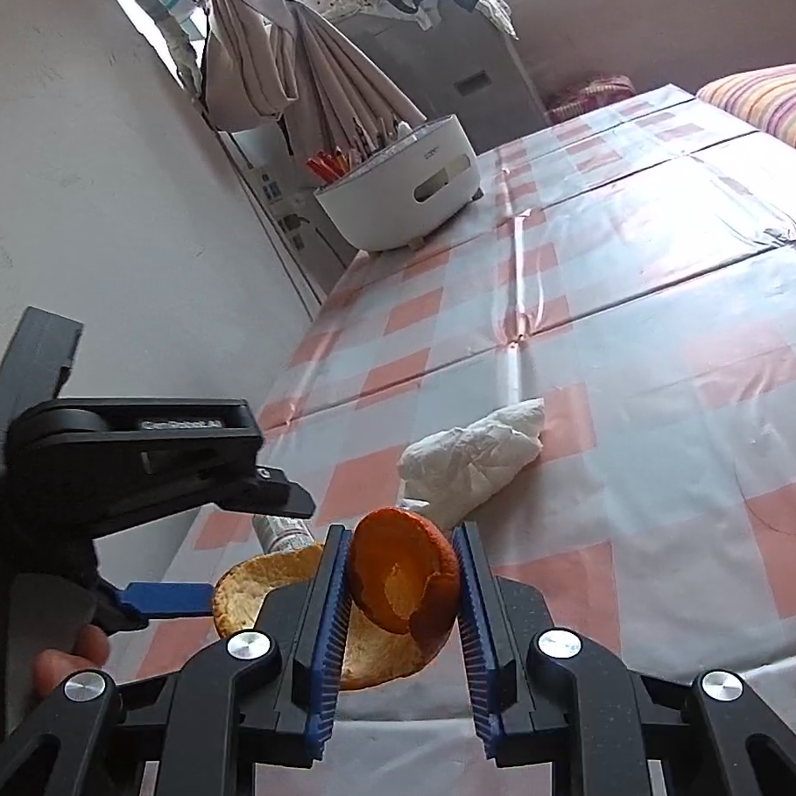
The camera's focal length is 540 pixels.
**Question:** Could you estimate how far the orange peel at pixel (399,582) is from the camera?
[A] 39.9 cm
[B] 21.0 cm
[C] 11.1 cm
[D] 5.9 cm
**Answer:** [C] 11.1 cm

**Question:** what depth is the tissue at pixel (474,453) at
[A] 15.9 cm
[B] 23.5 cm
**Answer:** [B] 23.5 cm

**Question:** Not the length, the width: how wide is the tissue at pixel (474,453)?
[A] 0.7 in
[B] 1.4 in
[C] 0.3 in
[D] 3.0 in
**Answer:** [B] 1.4 in

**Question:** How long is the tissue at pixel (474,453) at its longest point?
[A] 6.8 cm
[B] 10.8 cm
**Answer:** [A] 6.8 cm

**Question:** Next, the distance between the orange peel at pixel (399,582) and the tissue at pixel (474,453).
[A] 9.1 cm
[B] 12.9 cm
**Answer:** [B] 12.9 cm

